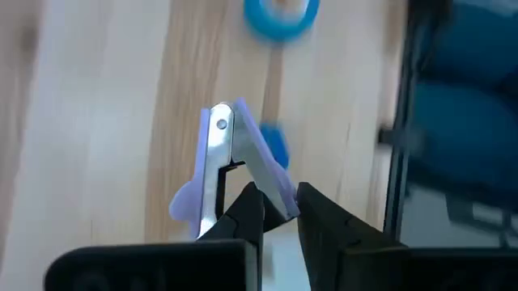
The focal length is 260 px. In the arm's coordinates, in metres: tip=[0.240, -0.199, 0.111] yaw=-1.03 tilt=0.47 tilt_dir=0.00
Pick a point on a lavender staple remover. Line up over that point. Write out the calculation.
Lavender staple remover: at (228, 160)
Going straight down, the gripper lands at: (237, 176)
Offset right in the image ≈ -0.022 m
Offset up in the image ≈ 0.013 m
Image right, in the arm's axes = (cos(yaw), sin(yaw)) = (cos(-1.03), sin(-1.03)) = (0.515, -0.857)
Image up, in the arm's axes = (-sin(yaw), cos(yaw)) = (0.857, 0.515)
Move = offset right · image right + offset up · image up = -0.022 · (0.515, -0.857) + 0.013 · (0.857, 0.515) = (0.000, 0.026) m
Goal = tip + move = (0.240, -0.199) + (0.000, 0.026) = (0.240, -0.173) m
Length of the move = √(0.000² + 0.026²) = 0.026 m
Already lined up (within 0.02 m)? 0.026 ≥ 0.02, so no
